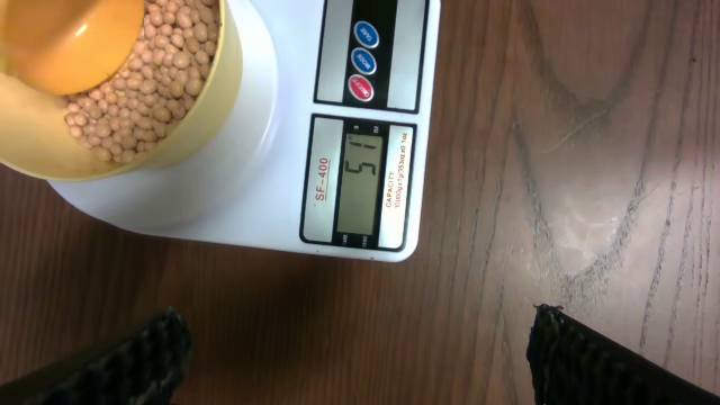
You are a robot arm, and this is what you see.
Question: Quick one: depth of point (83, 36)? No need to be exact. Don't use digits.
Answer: one hundred sixty-five millimetres

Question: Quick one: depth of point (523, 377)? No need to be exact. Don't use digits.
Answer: one hundred ninety-six millimetres

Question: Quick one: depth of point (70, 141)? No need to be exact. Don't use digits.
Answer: one hundred seventy-four millimetres

